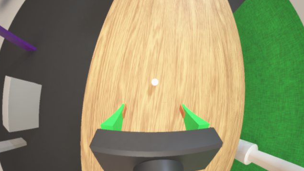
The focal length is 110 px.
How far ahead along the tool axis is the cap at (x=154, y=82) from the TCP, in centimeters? 12.6cm
